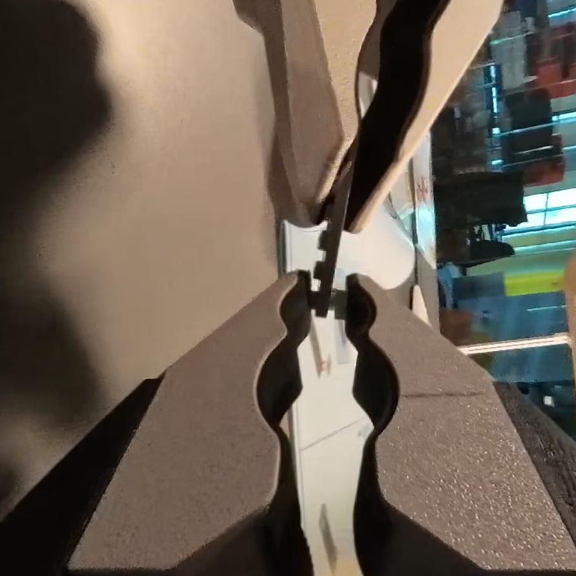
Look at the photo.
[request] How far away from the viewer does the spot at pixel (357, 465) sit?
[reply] 11.6 in.
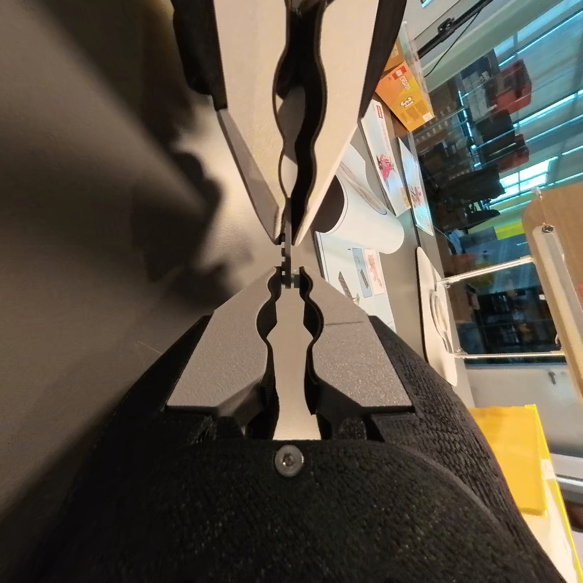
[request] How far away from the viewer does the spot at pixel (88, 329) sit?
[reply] 3.6 in.
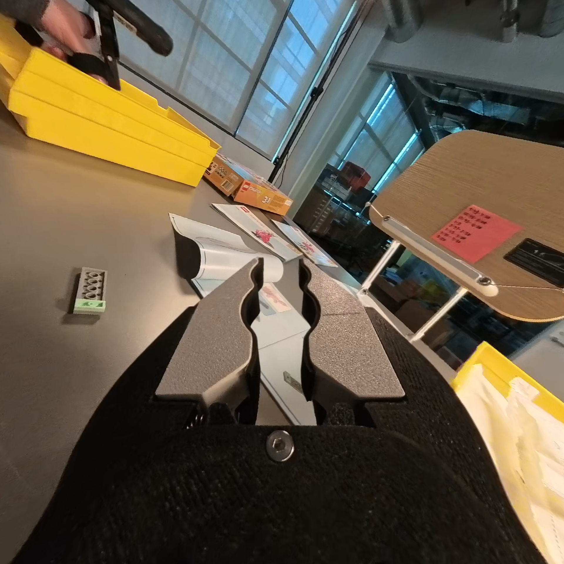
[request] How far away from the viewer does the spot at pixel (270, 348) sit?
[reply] 9.3 in.
